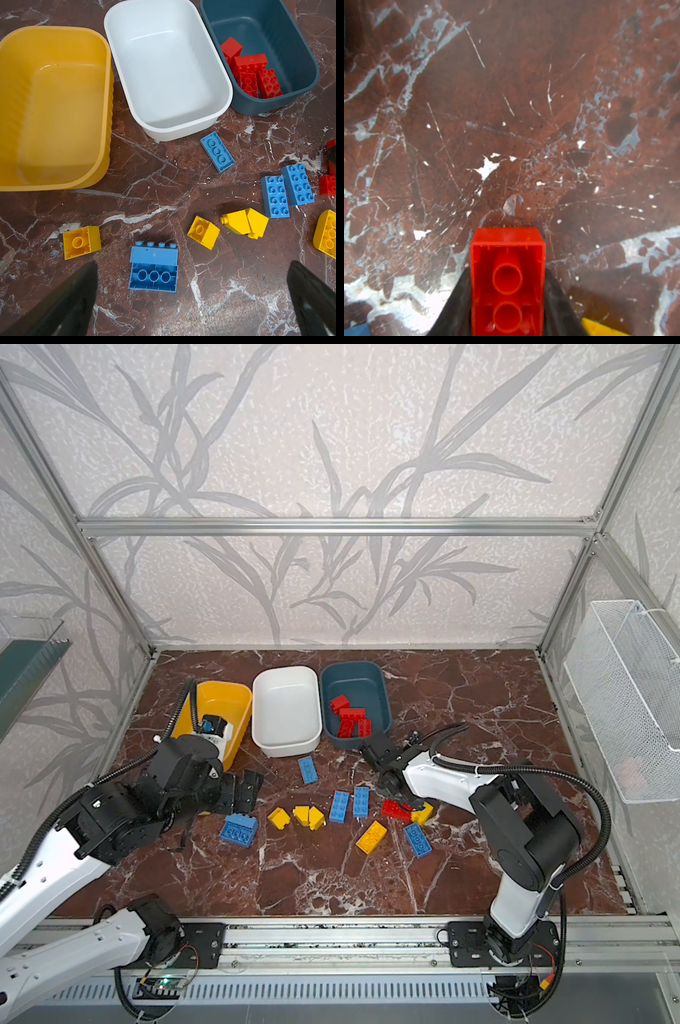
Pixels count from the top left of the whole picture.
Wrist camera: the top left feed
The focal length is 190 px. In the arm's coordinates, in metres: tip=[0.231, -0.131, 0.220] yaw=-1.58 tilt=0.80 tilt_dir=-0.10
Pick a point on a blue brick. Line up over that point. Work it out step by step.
Blue brick: at (153, 269)
Where the gripper would land: (177, 248)
Offset right in the image ≈ -0.033 m
Offset up in the image ≈ -0.026 m
Image right, in the arm's axes = (cos(yaw), sin(yaw)) = (cos(-1.58), sin(-1.58)) = (-0.009, -1.000)
Image up, in the arm's axes = (-sin(yaw), cos(yaw)) = (1.000, -0.009)
Move = offset right * image right + offset up * image up = -0.033 * (-0.009, -1.000) + (-0.026) * (1.000, -0.009) = (-0.026, 0.033) m
New position = tip + move = (0.231, -0.131) + (-0.026, 0.033) = (0.205, -0.098) m
Distance to move = sqrt((-0.026)^2 + 0.033^2) = 0.042 m
Lined up already (within 0.02 m)? 0.042 >= 0.02, so no
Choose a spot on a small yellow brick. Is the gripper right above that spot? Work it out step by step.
Small yellow brick: at (81, 242)
Where the gripper would land: (177, 248)
Offset right in the image ≈ -0.129 m
Offset up in the image ≈ 0.009 m
Image right, in the arm's axes = (cos(yaw), sin(yaw)) = (cos(-1.58), sin(-1.58)) = (-0.009, -1.000)
Image up, in the arm's axes = (-sin(yaw), cos(yaw)) = (1.000, -0.009)
Move = offset right * image right + offset up * image up = -0.129 * (-0.009, -1.000) + 0.009 * (1.000, -0.009) = (0.010, 0.129) m
New position = tip + move = (0.231, -0.131) + (0.010, 0.129) = (0.241, -0.002) m
Distance to move = sqrt(0.010^2 + 0.129^2) = 0.129 m
Lined up (within 0.02 m)? 0.129 >= 0.02, so no
